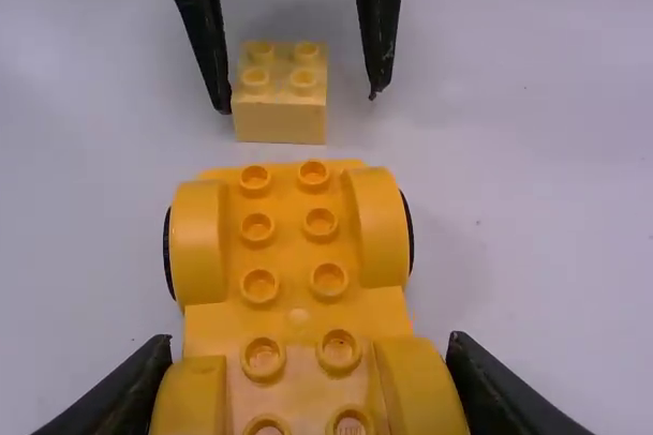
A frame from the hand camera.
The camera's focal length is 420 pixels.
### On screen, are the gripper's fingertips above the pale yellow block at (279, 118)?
No.

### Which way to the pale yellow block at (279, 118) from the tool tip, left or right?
Left.

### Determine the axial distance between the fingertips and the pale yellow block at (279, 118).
7.5 centimeters.

